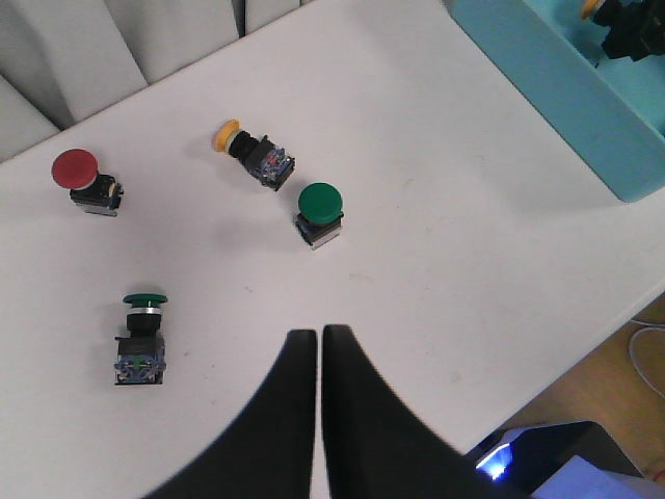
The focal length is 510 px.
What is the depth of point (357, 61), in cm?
58.9
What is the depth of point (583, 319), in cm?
49.2
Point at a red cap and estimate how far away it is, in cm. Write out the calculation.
Pixel: (75, 166)
Endpoints: (74, 149), (74, 189)
Apparent size = 189 − 149 = 40 px
Actual size ≈ 3.7 cm
Depth = focal length × actual size ÷ apparent size = 510 × 3.7 ÷ 40 = 47.2 cm
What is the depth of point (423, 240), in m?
0.52
